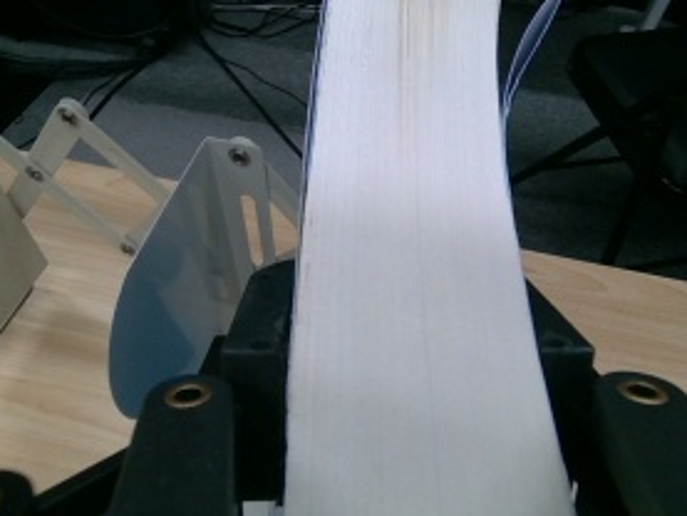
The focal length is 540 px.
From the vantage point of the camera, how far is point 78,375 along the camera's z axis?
313mm

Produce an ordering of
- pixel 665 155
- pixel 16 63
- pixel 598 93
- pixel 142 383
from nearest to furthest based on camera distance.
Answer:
pixel 142 383, pixel 665 155, pixel 598 93, pixel 16 63

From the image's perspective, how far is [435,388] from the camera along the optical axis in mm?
69

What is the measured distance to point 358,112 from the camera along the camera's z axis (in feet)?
0.285

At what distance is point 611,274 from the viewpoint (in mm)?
381

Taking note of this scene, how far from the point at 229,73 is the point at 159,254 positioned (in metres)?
1.537

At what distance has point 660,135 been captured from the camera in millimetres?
780

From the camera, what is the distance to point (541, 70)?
168.0 centimetres

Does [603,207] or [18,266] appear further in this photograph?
[603,207]

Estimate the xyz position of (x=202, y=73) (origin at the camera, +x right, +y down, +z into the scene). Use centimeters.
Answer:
(-42.0, -54.9, 160.4)

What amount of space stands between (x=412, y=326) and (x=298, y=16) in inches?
75.87

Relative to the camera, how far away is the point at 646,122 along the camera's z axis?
809mm

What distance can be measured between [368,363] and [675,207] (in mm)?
922

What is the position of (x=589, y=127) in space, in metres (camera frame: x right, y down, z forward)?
(0.692, -0.367, 1.525)

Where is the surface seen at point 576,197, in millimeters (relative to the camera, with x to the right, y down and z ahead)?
(586, -152, 1358)

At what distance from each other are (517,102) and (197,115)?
0.915 metres

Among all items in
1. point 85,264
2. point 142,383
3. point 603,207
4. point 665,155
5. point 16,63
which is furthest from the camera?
point 16,63

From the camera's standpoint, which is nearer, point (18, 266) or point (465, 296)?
point (465, 296)

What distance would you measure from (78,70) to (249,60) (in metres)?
0.488

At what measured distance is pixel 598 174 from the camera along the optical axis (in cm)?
141.2

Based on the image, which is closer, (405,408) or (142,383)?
(405,408)

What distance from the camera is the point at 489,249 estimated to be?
0.079 m
